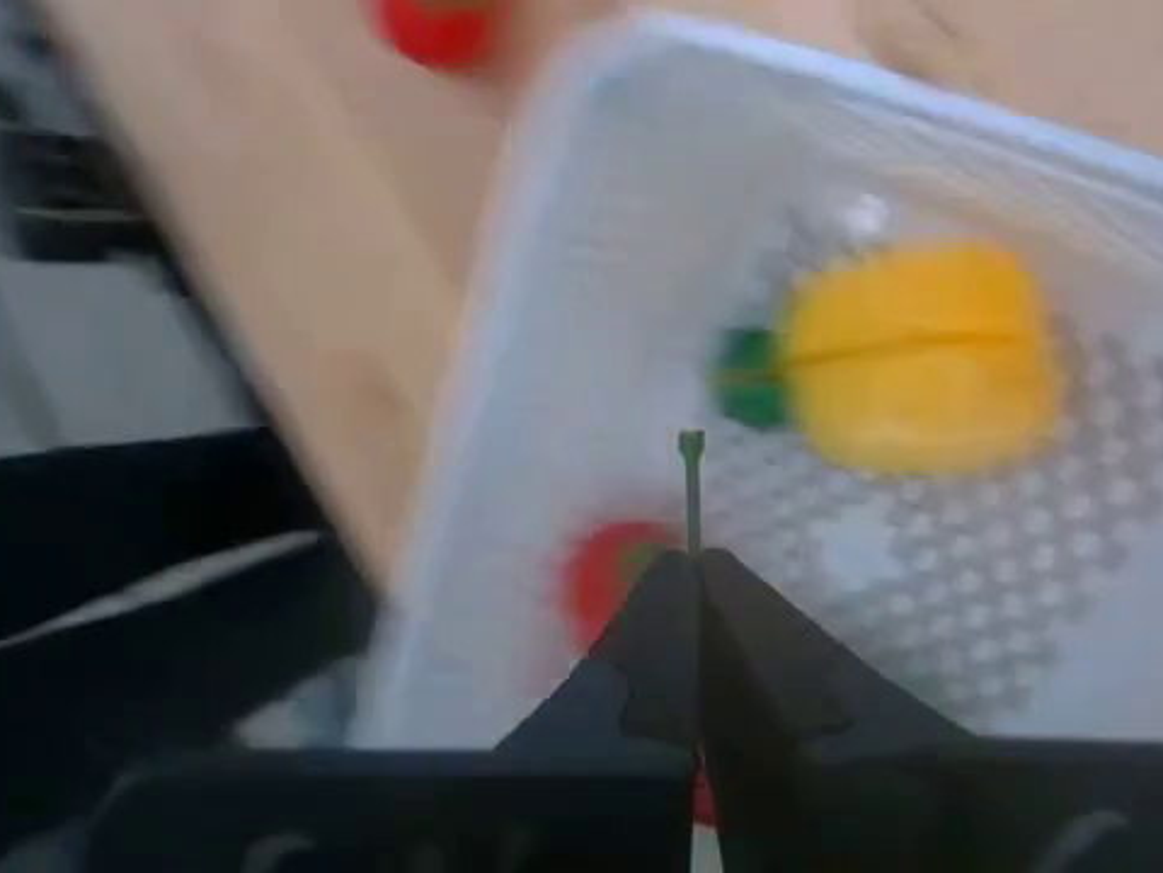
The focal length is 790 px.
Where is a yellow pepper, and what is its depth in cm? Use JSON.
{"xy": [917, 357], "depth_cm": 14.8}
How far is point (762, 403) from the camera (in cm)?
18.5
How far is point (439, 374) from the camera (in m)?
0.27
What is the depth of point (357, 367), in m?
0.29
